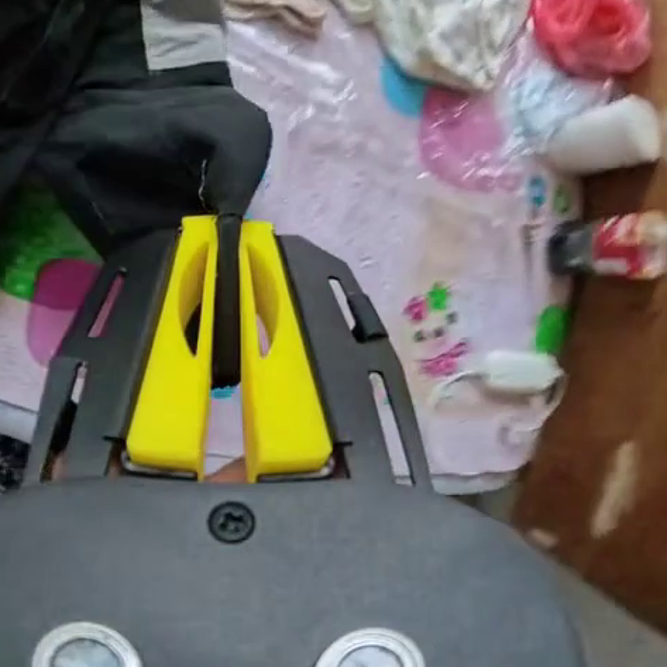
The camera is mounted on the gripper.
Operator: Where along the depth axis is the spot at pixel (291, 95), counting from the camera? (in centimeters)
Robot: 41.7 cm.
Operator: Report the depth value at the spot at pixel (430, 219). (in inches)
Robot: 20.1 in.
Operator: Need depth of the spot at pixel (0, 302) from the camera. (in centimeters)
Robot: 33.0 cm.
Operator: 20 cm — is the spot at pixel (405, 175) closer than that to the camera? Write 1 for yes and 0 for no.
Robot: 0
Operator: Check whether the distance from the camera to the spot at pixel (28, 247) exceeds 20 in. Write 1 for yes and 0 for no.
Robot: 0
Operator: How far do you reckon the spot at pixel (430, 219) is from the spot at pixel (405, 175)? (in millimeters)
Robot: 67 mm.
